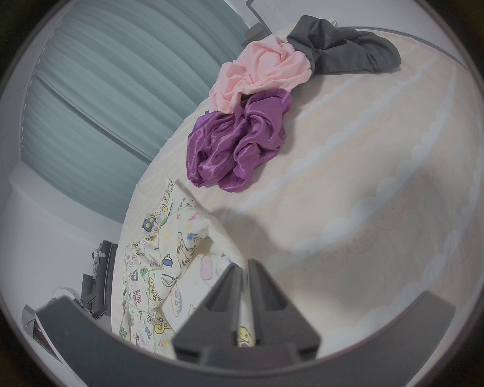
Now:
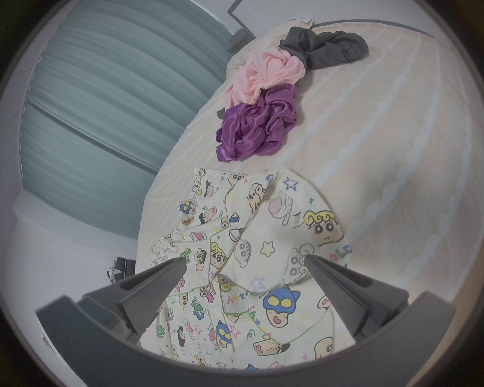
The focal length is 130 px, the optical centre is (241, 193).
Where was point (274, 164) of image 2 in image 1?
[234, 208]
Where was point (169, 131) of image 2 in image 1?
[168, 121]
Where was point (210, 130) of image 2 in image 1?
hidden
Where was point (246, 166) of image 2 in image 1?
[208, 197]
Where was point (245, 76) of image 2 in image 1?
[226, 74]
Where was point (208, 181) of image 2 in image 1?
[172, 201]
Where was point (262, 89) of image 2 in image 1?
[242, 94]
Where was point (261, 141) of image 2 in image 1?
[227, 170]
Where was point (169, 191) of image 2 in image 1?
[150, 191]
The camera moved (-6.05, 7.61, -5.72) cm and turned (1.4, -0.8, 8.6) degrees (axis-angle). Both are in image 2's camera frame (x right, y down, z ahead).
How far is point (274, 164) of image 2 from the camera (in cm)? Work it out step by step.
In image 1: (234, 208)
Lens distortion: small
Corrected for the turn = (234, 208) rotated by (-1.4, 0.8, -8.6) degrees = (238, 212)
Parallax in y = 212 - 164 = 48 px
Pixels from centre = 212 - 193 = 19 px
Depth = (focal length * move down - pixels from centre * move ahead) / parallax = (130 * 7.61 - 19 * (-5.72)) / 48 = (989.3 - (-108.68)) / 48 = 1097.98 / 48 = 22.9 cm
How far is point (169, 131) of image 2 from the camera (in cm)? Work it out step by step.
In image 1: (168, 121)
Lens distortion: too large to triangulate
Depth: about 121.4 cm
